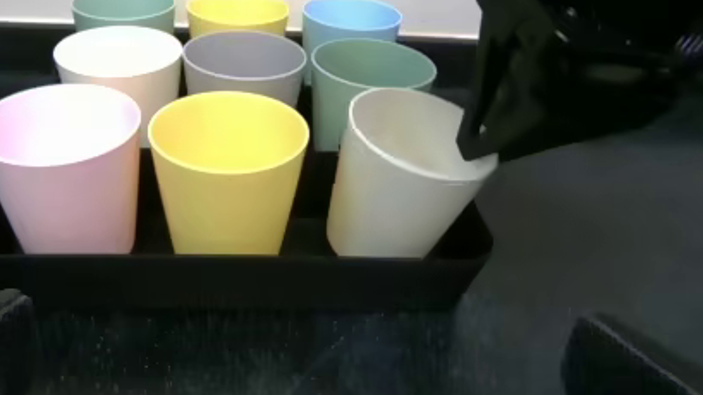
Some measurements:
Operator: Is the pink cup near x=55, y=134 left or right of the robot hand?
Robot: Left, no doubt.
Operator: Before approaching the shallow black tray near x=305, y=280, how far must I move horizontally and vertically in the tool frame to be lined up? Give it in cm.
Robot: It's 0.7cm to the right and 9.6cm down.
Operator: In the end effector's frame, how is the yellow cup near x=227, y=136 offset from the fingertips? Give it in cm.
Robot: It's 3.6cm to the left, 4.4cm down and 19.7cm forward in the gripper's frame.
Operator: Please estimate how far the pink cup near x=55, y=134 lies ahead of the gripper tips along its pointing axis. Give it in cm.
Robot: Approx. 18.8cm.
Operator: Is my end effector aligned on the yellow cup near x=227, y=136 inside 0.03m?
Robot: No.
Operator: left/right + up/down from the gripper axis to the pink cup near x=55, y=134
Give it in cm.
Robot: To line the gripper up with the pink cup near x=55, y=134 in its own frame, it should move 12.5cm to the left and 4.1cm down.
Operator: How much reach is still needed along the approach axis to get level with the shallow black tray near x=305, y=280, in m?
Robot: I'd say 0.146m.
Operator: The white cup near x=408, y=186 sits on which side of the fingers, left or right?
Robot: It's right for the white cup near x=408, y=186.
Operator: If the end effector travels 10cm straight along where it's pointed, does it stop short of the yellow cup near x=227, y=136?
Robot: Yes.
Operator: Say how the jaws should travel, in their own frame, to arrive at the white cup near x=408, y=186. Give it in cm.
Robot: Using the gripper's own axes, the move from the fingertips to the white cup near x=408, y=186 is 5.1cm to the right, 4.6cm down and 15.2cm forward.
